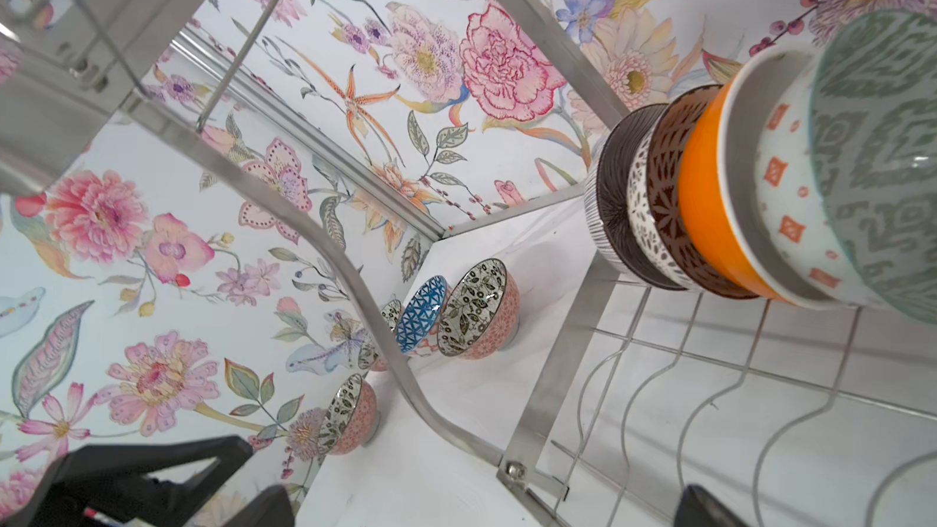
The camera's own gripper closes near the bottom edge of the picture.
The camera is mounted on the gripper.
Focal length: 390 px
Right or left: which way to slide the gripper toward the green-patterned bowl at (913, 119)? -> right
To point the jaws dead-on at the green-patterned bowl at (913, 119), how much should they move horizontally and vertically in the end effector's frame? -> right by 8.1 in, up by 2.7 in
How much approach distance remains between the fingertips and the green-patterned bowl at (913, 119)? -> approx. 5.2 in
